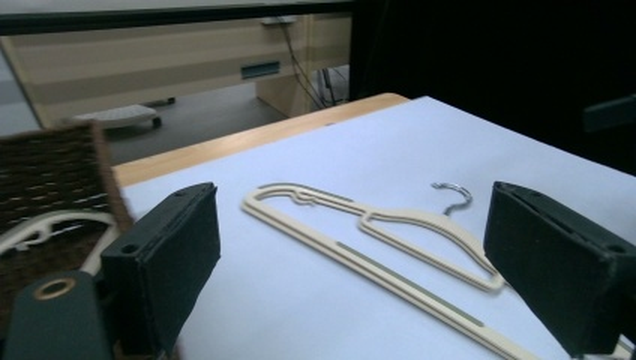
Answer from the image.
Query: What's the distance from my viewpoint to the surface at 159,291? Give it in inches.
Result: 2.6in
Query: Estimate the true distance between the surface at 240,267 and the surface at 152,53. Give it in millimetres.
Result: 1274mm
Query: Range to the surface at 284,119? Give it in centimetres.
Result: 197.3cm
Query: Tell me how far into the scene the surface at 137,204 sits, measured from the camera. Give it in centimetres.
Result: 39.1cm
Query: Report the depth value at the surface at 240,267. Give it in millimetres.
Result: 321mm
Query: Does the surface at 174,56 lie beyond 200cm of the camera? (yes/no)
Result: no
